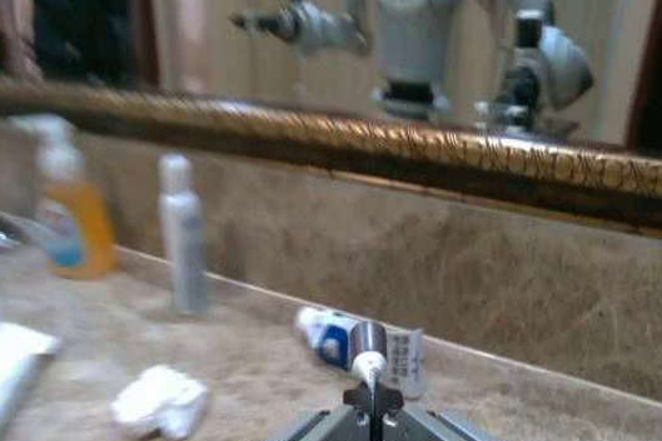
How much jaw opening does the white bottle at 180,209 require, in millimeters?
42
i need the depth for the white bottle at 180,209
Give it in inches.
17.7
